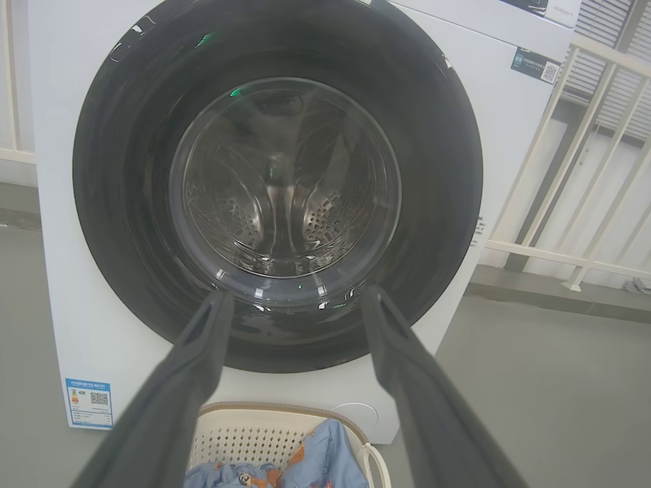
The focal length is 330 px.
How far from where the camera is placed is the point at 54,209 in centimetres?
38.3

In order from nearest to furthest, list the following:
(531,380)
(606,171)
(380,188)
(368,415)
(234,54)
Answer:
(234,54)
(380,188)
(368,415)
(531,380)
(606,171)

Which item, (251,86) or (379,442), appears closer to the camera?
(251,86)

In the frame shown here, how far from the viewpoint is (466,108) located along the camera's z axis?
0.381 meters

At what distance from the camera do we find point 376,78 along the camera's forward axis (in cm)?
37.5

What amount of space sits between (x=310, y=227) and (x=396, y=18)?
267 millimetres

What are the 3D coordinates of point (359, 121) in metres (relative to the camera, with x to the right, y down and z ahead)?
(0.041, -0.146, 0.410)

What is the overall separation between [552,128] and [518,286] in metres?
0.690

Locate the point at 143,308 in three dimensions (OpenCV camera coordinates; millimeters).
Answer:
(-238, 84, 418)

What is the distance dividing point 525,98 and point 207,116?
1.283 ft

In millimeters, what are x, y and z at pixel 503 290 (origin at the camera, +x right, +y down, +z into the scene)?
(786, 209, 1504)

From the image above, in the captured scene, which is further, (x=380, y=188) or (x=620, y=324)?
(x=620, y=324)

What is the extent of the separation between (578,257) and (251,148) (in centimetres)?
177.9

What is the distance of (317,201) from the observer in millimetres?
477

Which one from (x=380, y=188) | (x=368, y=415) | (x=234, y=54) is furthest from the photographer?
(x=368, y=415)

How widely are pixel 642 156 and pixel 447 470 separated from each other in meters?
1.996

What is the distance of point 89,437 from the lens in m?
0.526

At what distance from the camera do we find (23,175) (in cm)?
124.0

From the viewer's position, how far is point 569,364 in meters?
1.147

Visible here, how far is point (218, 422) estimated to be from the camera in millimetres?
507

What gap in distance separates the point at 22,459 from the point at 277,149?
625 millimetres

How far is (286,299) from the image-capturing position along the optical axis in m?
0.503

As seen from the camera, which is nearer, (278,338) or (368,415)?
(278,338)
